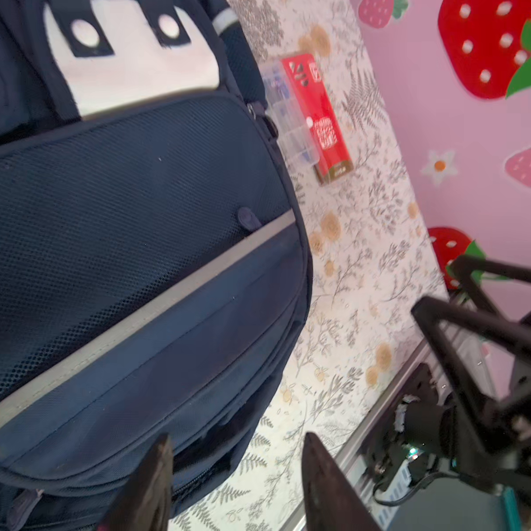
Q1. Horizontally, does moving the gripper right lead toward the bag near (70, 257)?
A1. No.

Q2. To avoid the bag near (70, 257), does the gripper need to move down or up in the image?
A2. down

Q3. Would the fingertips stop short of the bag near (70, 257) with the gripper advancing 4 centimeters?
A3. Yes.

